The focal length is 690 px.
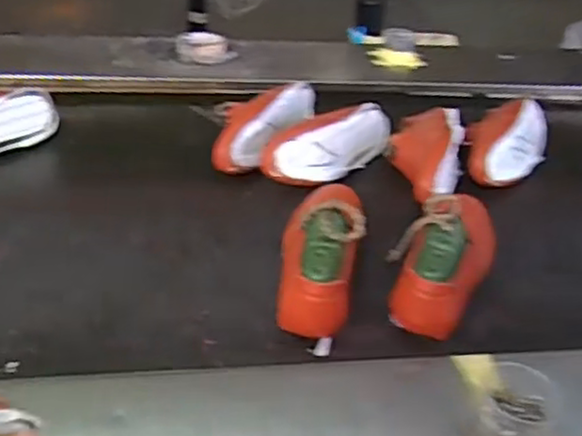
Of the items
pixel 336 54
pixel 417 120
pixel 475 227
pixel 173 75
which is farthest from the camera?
pixel 336 54

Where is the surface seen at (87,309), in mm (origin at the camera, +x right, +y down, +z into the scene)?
(-213, 96, 726)

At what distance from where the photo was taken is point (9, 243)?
819mm

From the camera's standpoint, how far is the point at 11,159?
99.6cm

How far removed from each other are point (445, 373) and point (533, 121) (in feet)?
2.012

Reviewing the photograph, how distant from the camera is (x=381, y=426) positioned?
573mm

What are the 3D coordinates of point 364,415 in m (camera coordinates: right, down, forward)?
(0.062, 0.166, 0.581)

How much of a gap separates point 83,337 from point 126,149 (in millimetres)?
422

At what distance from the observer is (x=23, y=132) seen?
100.8 cm

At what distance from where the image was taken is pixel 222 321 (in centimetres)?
72.0

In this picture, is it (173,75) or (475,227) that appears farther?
(173,75)

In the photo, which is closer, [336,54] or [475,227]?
[475,227]

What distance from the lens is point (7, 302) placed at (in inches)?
28.48

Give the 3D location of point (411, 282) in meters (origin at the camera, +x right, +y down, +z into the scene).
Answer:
(0.125, 0.067, 0.716)

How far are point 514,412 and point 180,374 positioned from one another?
28.3cm

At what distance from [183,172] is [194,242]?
19.4 cm

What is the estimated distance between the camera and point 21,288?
2.443 ft

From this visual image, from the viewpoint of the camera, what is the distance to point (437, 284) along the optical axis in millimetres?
700

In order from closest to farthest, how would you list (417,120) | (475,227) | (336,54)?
(475,227)
(417,120)
(336,54)

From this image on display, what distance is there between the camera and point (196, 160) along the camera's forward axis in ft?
3.374

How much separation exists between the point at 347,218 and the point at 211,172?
0.344 m

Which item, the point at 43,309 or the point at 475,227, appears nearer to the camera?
the point at 43,309

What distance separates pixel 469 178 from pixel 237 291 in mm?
435
